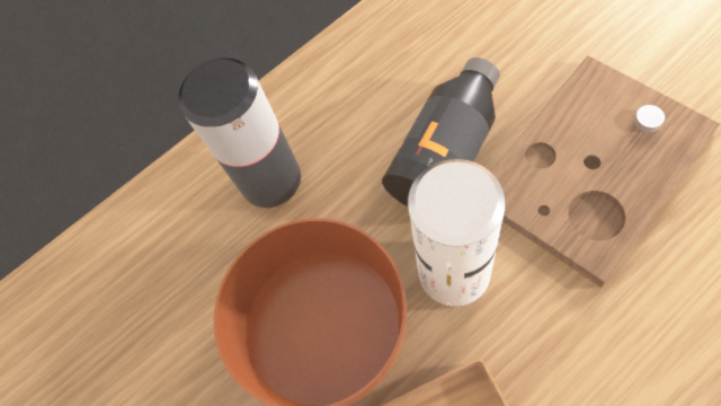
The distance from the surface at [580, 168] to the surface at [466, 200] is 173mm.
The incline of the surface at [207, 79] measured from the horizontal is 0 deg.
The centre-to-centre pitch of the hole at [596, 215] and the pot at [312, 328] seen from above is 218mm.
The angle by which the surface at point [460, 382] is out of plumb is 89 deg.
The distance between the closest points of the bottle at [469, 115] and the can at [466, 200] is 13mm.
